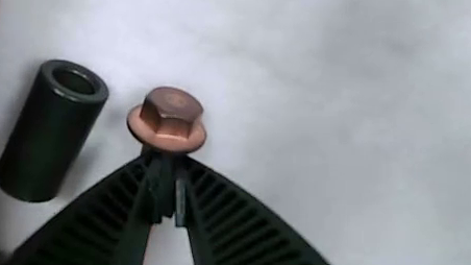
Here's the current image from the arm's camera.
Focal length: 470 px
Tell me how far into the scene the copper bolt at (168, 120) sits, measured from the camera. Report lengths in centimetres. 11.4 cm
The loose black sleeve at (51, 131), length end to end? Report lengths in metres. 0.037 m
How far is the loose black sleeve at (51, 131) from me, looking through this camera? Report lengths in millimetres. 112 mm
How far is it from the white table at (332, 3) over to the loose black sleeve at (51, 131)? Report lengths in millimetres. 74 mm
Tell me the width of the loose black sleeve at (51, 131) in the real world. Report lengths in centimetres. 1.7 cm
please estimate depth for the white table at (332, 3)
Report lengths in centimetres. 11.2 cm
